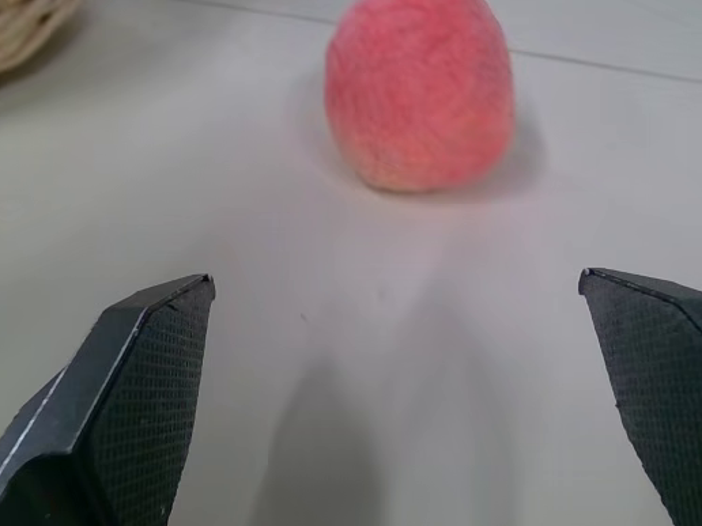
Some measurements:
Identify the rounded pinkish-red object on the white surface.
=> It looks like a peach, possibly an artificial one.
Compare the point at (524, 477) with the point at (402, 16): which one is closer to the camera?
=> The point at (524, 477).
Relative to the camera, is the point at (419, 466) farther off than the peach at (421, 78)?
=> No.
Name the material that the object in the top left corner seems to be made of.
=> Woven wicker or straw
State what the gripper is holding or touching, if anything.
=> The gripper isn't holding or touching anything.
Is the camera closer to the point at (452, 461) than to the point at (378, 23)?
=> Yes.
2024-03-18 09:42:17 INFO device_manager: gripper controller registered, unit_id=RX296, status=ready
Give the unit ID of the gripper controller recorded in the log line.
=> RX296
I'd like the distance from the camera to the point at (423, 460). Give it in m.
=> 0.122 m.
